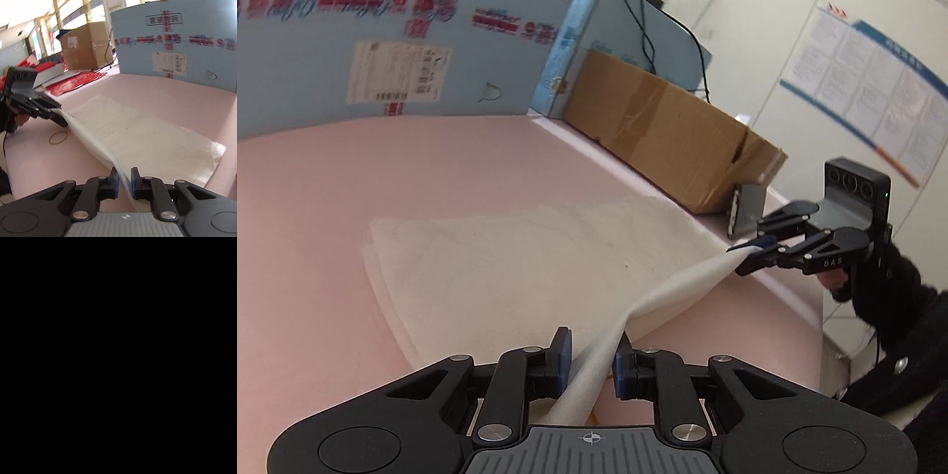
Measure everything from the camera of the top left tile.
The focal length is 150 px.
- The pink table at (164,97) to pixel (14,170), how far?
(1) 38 cm
(2) 10 cm
(3) 25 cm
(4) 16 cm
- 1
- Using depth, how far is pixel (219,63) from pixel (220,32)?
(1) 20 cm
(2) 2 cm
(3) 9 cm
(4) 4 cm
- 3
- Quick one: depth of the pink table at (164,97)?
(1) 17 cm
(2) 37 cm
- 2
- From this vantage point, how far off is pixel (31,129)?
(1) 10 cm
(2) 66 cm
(3) 19 cm
(4) 35 cm
- 4
- How much distance separates the camera from pixel (220,32)?
(1) 11 cm
(2) 28 cm
(3) 18 cm
- 2
- Less than 14 cm between the lens and pixel (219,63)?
(1) No
(2) Yes
- 1
- checking depth order, pixel (101,109) or pixel (14,170) nearer the camera?
(1) pixel (14,170)
(2) pixel (101,109)
- 1
